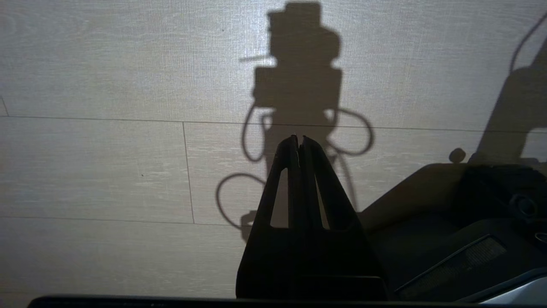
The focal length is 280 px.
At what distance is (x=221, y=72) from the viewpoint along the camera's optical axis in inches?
16.22

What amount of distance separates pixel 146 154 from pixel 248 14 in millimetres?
277

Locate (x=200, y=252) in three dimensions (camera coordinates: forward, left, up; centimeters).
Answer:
(54.6, 14.5, -18.7)

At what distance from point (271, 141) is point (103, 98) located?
0.274 m

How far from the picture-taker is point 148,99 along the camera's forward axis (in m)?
0.430

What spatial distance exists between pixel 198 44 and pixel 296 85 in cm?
15.4

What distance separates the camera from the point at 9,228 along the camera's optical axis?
54.1cm

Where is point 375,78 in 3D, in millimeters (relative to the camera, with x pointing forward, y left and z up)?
(411, -152, 117)

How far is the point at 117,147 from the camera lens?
0.464 m

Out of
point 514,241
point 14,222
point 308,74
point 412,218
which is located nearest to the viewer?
point 514,241

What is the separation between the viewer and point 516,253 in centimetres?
25.7

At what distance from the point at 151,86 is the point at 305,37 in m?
0.242

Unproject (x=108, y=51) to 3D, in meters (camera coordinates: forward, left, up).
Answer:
(0.405, 0.244, 0.156)

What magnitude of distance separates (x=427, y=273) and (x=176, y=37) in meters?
0.443

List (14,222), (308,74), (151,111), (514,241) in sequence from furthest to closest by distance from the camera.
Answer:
(14,222) → (151,111) → (308,74) → (514,241)

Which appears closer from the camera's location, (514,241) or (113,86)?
(514,241)

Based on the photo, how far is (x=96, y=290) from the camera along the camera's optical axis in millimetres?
598

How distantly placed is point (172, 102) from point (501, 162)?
0.548m

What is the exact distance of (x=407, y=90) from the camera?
0.416 meters

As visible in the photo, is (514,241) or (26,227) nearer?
(514,241)

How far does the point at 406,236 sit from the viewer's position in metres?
0.448

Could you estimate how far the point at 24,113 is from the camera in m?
0.447

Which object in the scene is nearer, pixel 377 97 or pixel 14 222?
pixel 377 97
